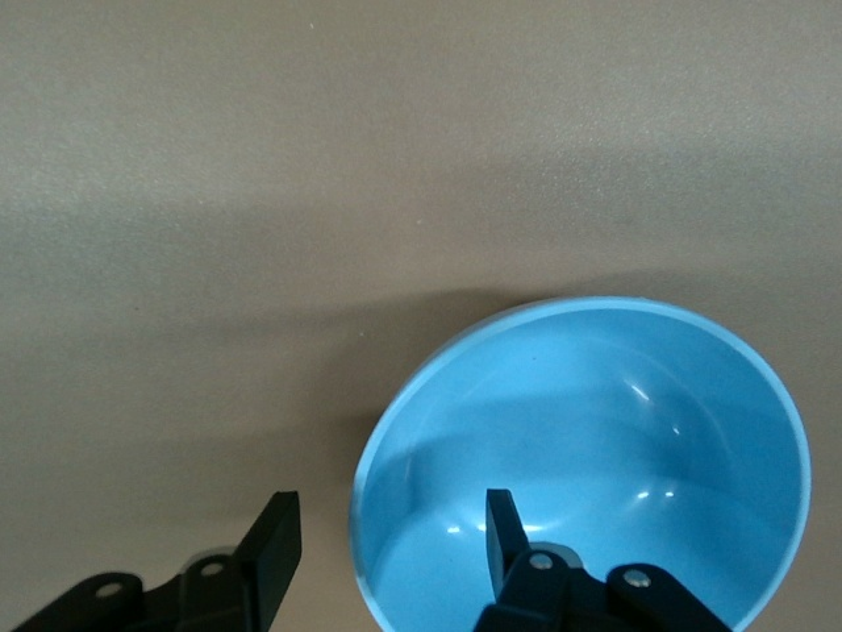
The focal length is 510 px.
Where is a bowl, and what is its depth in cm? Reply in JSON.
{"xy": [619, 436], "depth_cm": 19.0}
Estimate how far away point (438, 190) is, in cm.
17.5
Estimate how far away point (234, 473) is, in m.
0.197
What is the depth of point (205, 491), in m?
0.198
